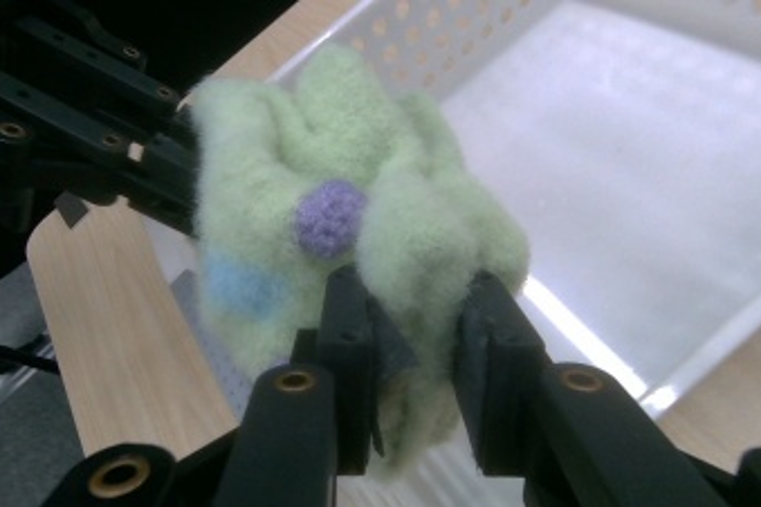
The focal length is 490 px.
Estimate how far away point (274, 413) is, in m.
0.061
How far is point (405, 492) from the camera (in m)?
0.204
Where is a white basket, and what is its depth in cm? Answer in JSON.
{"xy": [643, 111], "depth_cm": 24.6}
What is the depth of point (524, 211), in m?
0.246
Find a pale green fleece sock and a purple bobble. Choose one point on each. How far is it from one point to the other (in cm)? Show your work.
Pale green fleece sock: pixel (391, 207), depth ~ 8.7 cm
Purple bobble: pixel (328, 211), depth ~ 8.8 cm
Offset across the image ~ 1.1 cm
Depth offset = 8.8 - 8.7 = 0.1 cm
Straight-line distance = sqrt(offset across the image**2 + depth offset**2) = sqrt(1.1**2 + 0.1**2) = 1.1 cm
